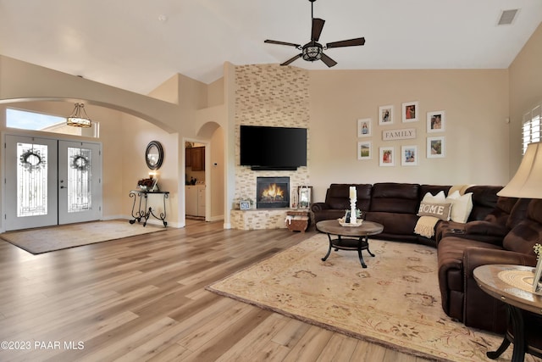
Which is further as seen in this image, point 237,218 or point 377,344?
point 237,218

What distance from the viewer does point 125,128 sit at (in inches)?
297

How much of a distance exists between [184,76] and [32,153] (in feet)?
13.0

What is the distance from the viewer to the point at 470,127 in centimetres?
480

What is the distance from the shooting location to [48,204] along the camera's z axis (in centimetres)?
629

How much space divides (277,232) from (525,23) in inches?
197

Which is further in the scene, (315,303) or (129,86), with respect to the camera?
(129,86)

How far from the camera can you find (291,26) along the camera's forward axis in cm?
445

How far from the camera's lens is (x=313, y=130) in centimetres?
624

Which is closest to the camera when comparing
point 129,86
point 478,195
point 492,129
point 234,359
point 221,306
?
point 234,359

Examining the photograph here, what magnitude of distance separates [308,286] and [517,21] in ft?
14.5

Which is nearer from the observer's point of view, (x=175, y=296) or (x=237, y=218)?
(x=175, y=296)

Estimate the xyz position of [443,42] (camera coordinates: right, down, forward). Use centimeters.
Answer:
(283, -226, 423)

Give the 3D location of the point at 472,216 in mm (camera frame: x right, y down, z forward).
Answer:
(3058, 541, 3918)

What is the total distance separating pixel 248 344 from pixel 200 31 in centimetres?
533

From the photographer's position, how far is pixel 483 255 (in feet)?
6.10

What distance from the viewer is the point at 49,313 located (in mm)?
2180

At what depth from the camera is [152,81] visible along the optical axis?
20.9 feet

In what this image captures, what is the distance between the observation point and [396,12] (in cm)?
370

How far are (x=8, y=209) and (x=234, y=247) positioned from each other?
5.36m

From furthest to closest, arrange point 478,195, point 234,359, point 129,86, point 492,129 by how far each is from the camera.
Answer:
point 129,86 > point 492,129 > point 478,195 > point 234,359

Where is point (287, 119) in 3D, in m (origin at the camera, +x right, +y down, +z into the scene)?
(0.40, -1.47, 6.21)

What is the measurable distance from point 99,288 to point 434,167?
573 cm
